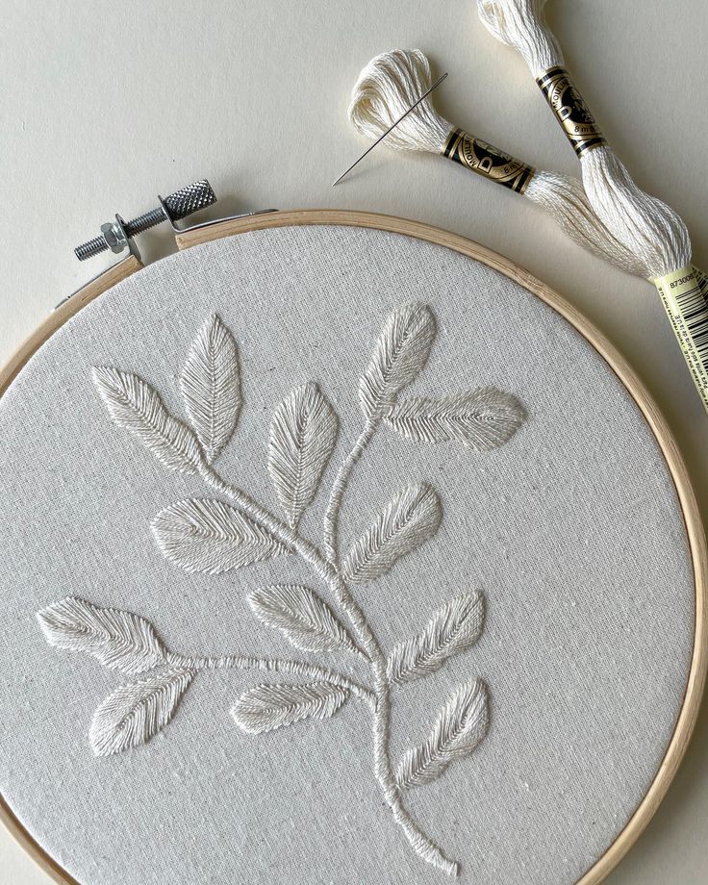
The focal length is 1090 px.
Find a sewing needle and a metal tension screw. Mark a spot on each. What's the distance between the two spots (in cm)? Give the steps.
Sewing needle: at (392, 126), depth ≈ 27.1 cm
Metal tension screw: at (148, 219), depth ≈ 26.7 cm
Difference across the image ≈ 6.4 cm
Depth difference = 27.1 - 26.7 = 0.4 cm
Total distance = √(difference across the image² + depth difference²) = √(6.4² + 0.4²) = 6.4 cm
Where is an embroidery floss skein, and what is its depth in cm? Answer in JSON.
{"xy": [469, 150], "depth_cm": 27.1}
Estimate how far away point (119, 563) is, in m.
0.26
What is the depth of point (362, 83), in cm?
27.3
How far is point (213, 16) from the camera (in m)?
0.28
